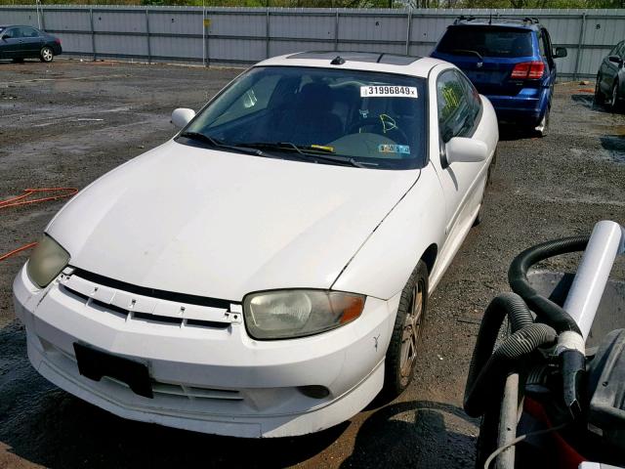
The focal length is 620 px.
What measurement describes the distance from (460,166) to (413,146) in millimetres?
534

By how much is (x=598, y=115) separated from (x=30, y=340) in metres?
12.2

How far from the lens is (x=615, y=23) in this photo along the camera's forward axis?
19328 millimetres

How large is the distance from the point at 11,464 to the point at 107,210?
3.84 ft

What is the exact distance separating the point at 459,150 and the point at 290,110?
107 centimetres

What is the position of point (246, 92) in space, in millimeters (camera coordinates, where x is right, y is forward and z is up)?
(-453, 4262, 977)

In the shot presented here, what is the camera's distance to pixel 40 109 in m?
12.0

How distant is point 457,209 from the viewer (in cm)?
384

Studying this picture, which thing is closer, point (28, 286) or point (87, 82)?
point (28, 286)

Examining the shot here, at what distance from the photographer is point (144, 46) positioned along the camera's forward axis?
25.7 m

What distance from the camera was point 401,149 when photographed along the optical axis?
3.56 meters

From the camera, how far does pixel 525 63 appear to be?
29.1ft

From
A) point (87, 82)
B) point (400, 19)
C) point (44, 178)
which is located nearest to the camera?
point (44, 178)

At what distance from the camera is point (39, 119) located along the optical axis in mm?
10844

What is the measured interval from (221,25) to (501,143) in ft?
57.1

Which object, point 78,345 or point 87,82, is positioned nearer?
point 78,345

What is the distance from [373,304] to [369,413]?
716 mm

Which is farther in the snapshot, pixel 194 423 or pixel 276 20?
pixel 276 20

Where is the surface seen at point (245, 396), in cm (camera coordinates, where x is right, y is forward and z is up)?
(-26, 238, -62)

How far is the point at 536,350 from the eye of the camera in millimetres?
1599

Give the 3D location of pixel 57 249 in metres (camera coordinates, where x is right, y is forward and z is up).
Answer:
(-1.15, 2.79, -0.07)

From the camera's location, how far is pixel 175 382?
234 centimetres

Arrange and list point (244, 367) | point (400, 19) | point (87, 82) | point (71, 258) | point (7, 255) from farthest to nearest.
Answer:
1. point (400, 19)
2. point (87, 82)
3. point (7, 255)
4. point (71, 258)
5. point (244, 367)
